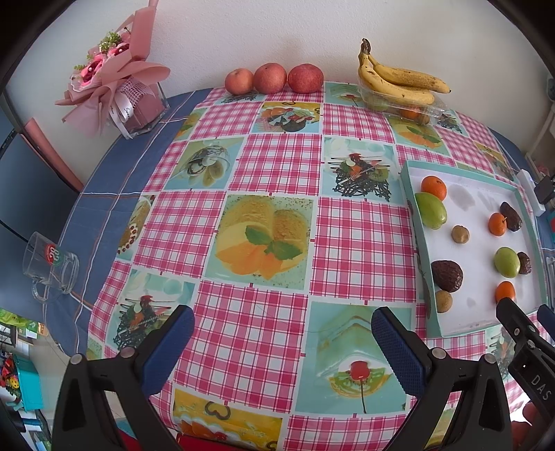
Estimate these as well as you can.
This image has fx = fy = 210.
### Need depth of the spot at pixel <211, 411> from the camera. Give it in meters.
Depth: 0.160 m.

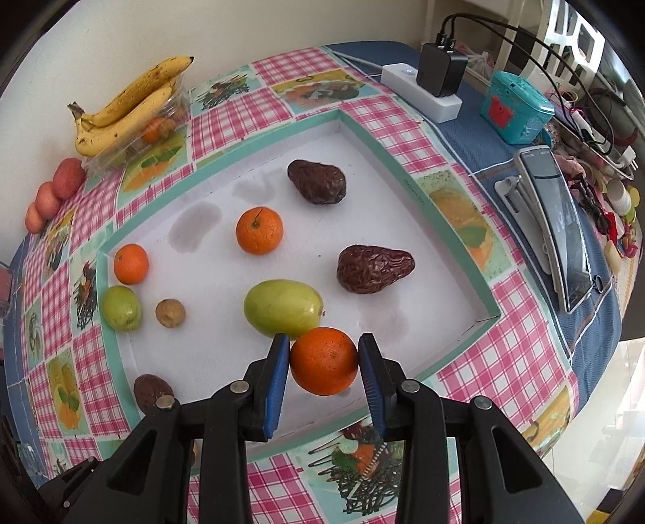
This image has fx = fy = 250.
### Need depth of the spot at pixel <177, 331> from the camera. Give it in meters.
Depth: 0.175 m.

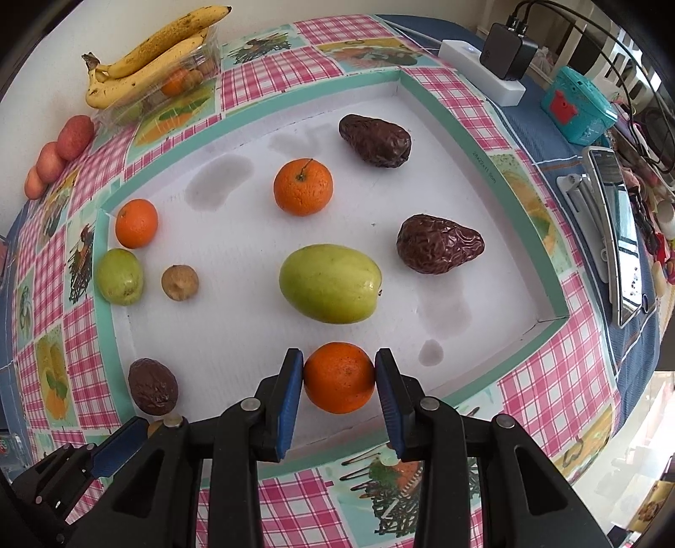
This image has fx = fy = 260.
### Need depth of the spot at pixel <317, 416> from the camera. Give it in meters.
Depth: 0.135 m.

